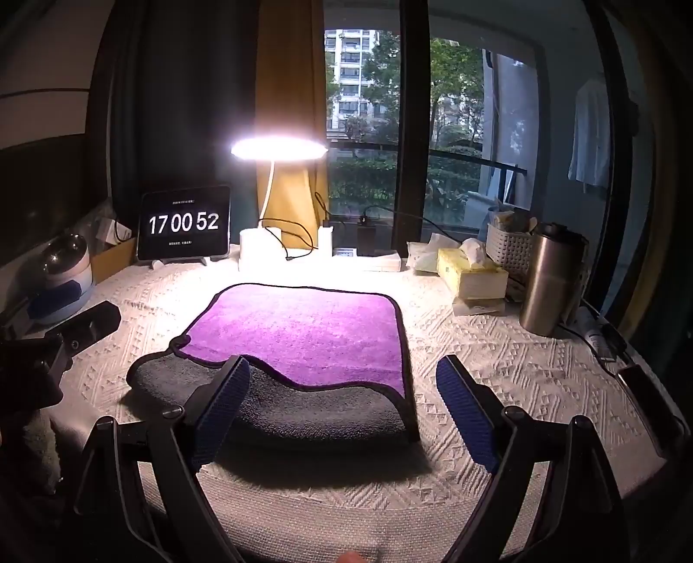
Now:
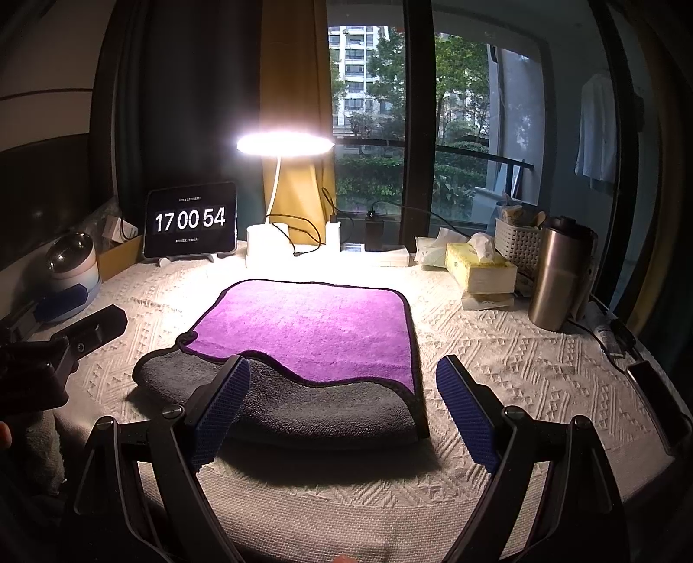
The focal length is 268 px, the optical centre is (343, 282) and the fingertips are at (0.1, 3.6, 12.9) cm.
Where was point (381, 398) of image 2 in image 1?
[372, 402]
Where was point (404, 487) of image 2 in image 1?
[395, 489]
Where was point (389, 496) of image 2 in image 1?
[381, 499]
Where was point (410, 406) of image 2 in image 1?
[400, 410]
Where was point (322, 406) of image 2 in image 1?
[314, 409]
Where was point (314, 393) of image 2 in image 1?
[306, 397]
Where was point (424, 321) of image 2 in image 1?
[415, 326]
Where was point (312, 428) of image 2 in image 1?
[305, 432]
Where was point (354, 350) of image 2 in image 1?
[345, 354]
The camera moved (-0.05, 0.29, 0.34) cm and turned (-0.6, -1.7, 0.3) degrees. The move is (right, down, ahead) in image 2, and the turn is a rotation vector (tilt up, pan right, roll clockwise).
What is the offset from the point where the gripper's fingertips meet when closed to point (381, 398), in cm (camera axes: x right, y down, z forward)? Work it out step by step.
Match in image 1: (372, 402)
Lens distortion: small
Without the rotation = (372, 402) rotated by (0.6, 1.7, -0.3) degrees = (381, 399)
Disparity in y = 399 - 398 = 1 px, too small to triangulate
Depth by eye ≈ 21.7 cm
Right of the camera ≈ 3.4 cm
Down from the camera ≈ 10.1 cm
Offset = (right, down, depth) - fingertips = (3.4, 10.1, 21.7) - (0.1, 3.6, 12.9) = (3.3, 6.5, 8.8) cm
If I closed now, would that point be between the fingertips? no
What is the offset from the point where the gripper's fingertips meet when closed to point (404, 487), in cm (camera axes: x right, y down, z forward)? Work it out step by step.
Match in image 1: (395, 489)
Lens distortion: too large to triangulate
Depth by eye ≈ 14.9 cm
Right of the camera ≈ 4.5 cm
Down from the camera ≈ 14.9 cm
Offset = (right, down, depth) - fingertips = (4.5, 14.9, 14.9) - (0.1, 3.6, 12.9) = (4.4, 11.3, 2.0) cm
If I closed now, would that point be between the fingertips? no
